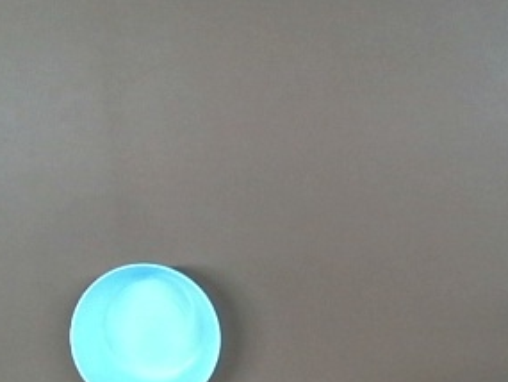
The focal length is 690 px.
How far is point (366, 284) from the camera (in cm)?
57.5
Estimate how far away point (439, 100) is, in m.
0.558
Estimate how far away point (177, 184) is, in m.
0.575
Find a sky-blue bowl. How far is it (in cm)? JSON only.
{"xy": [147, 323], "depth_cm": 58.3}
